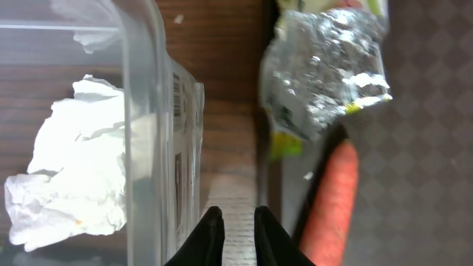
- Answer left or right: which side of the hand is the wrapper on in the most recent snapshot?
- Right
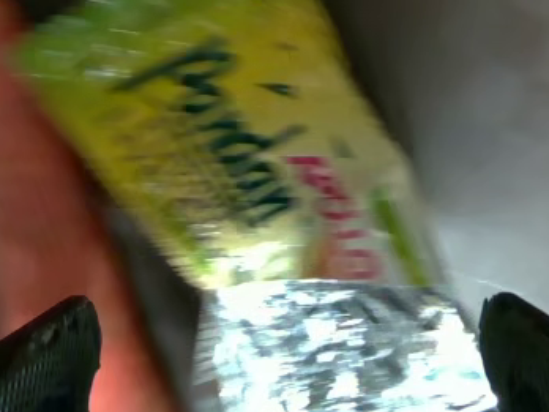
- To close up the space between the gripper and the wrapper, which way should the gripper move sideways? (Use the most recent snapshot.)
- Left
